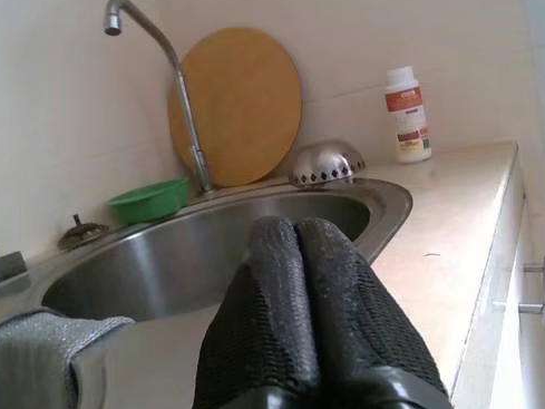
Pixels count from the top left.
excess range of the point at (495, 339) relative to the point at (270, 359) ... 8.5in.
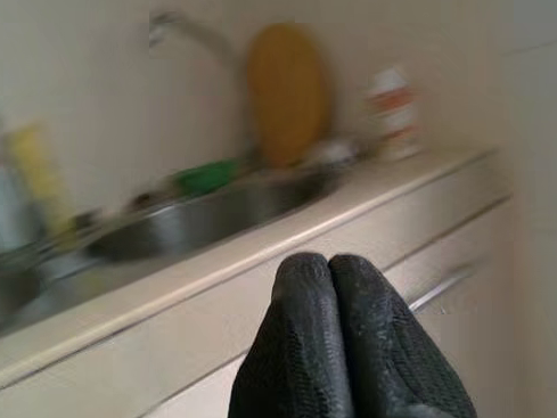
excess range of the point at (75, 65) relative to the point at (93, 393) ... 21.4in.
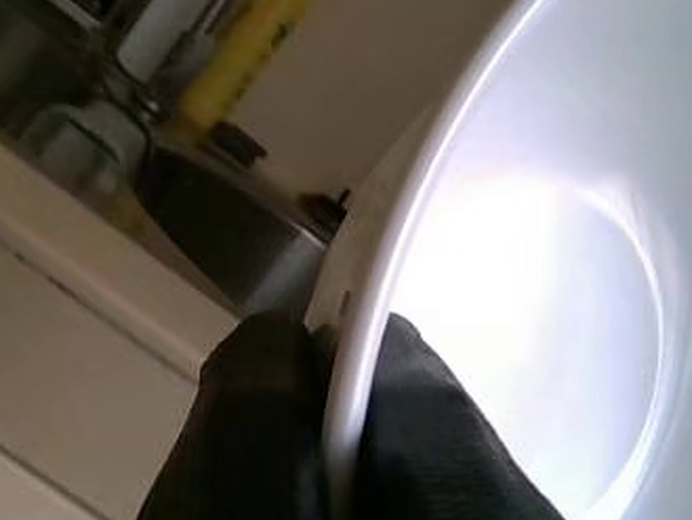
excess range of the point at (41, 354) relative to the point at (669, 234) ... 6.4in.
